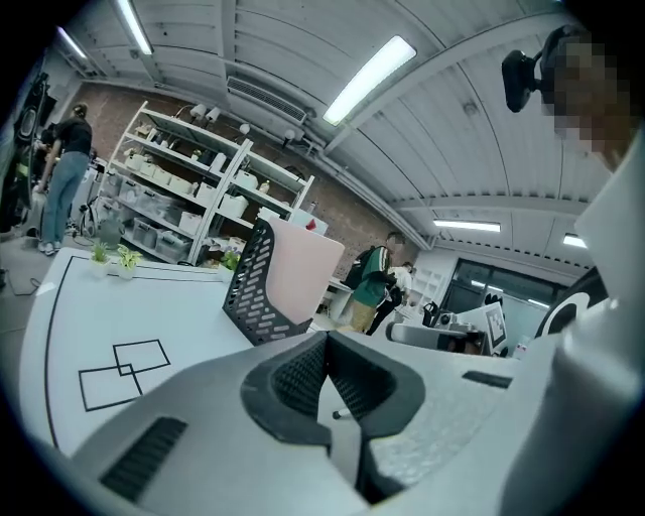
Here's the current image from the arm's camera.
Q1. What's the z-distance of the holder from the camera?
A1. ~39cm

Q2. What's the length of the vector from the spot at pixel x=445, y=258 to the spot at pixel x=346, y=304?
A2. ~316cm

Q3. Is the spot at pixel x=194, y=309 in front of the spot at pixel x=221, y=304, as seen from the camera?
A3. Yes

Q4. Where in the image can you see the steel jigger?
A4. No steel jigger in this image

